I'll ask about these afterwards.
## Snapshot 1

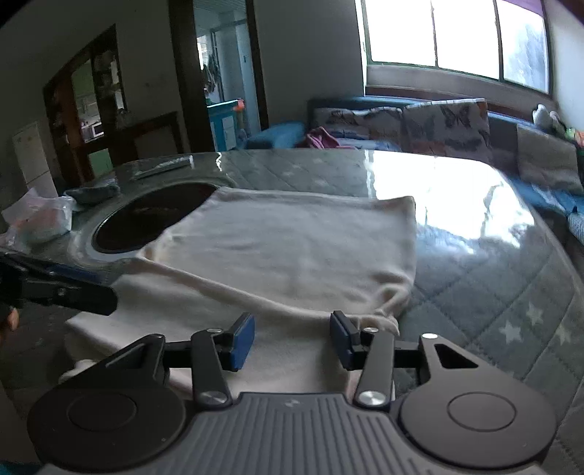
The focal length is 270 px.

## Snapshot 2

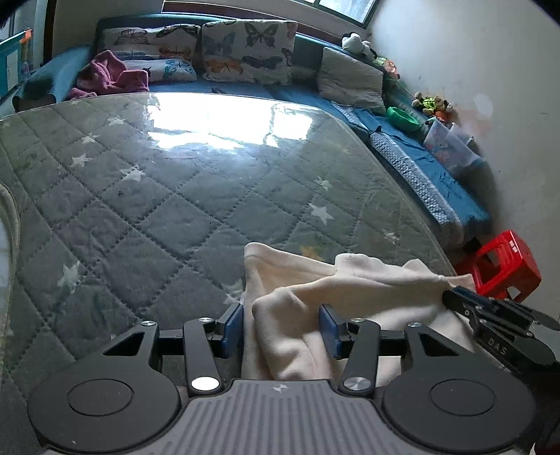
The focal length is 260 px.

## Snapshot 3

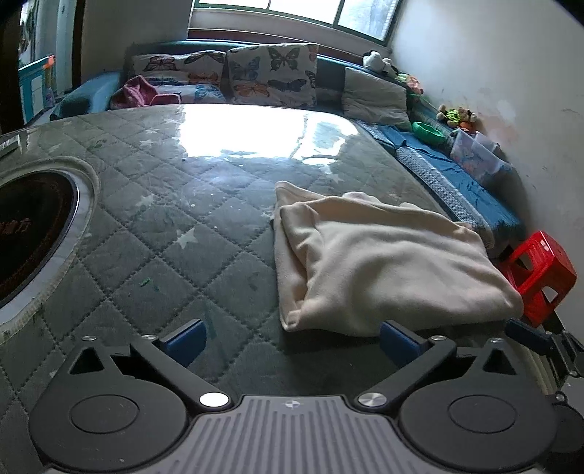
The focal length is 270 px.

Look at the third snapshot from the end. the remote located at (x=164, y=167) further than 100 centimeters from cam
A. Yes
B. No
B
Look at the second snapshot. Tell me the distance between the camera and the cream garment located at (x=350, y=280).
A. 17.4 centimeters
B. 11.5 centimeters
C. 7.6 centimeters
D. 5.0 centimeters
A
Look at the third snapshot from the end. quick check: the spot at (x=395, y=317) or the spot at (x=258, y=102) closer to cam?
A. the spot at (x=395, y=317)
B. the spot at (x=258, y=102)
A
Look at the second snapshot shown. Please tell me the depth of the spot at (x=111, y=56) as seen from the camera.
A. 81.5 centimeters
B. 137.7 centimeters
A
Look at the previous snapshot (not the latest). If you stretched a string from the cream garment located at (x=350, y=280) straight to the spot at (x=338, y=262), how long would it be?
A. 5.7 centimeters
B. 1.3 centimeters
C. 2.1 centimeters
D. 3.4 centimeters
D
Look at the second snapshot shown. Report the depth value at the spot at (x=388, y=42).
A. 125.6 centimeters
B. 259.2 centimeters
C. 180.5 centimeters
C
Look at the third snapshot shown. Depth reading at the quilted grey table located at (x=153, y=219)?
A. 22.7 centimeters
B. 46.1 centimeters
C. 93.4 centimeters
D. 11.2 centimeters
A
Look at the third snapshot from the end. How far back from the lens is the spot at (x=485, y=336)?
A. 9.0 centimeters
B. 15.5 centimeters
B
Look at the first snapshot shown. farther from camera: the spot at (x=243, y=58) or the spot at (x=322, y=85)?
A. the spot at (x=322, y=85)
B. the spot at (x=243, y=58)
B
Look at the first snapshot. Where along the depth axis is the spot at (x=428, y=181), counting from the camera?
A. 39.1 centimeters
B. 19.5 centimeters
A
